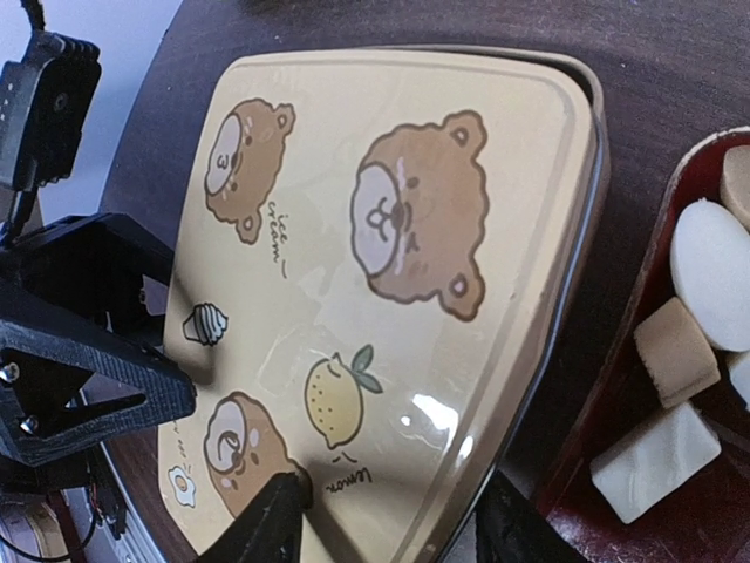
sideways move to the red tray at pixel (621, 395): 6.8cm to the right
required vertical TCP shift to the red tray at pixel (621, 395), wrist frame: 1.7cm up
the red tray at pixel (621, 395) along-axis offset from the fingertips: 1.4cm
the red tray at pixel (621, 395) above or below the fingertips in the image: above
